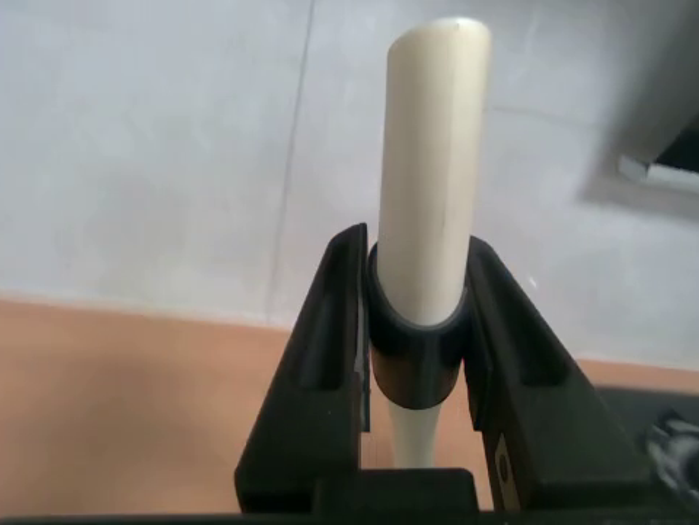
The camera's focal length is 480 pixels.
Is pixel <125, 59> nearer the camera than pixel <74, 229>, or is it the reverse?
pixel <125, 59>
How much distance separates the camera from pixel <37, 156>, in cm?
63.7cm
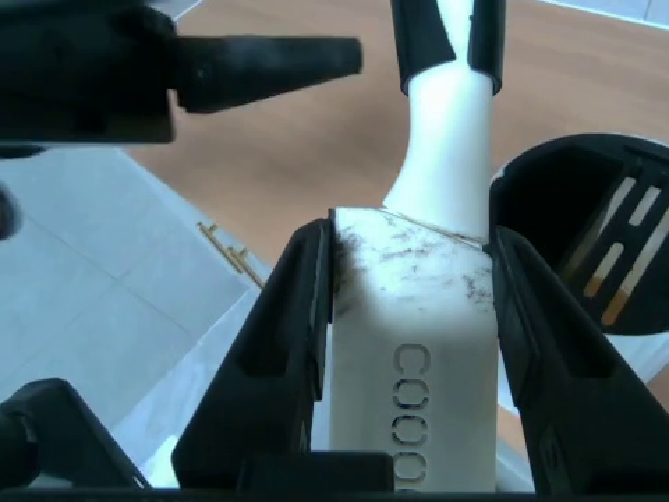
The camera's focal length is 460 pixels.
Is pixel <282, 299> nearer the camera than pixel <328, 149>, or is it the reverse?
pixel <282, 299>
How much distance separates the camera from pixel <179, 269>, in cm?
127.7cm
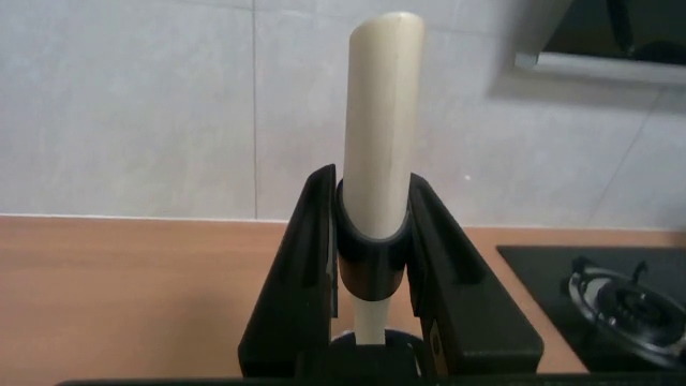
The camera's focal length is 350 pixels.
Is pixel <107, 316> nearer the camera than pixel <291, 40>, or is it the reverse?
pixel <107, 316>
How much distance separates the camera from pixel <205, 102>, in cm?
60.5cm
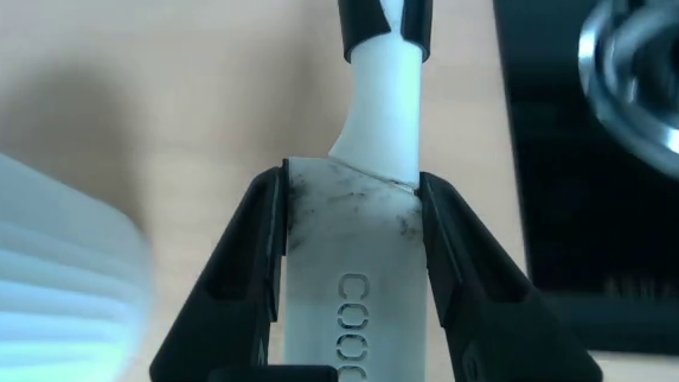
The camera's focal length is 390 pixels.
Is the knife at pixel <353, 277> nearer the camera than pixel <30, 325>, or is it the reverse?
the knife at pixel <353, 277>
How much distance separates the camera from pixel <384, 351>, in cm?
11.9cm
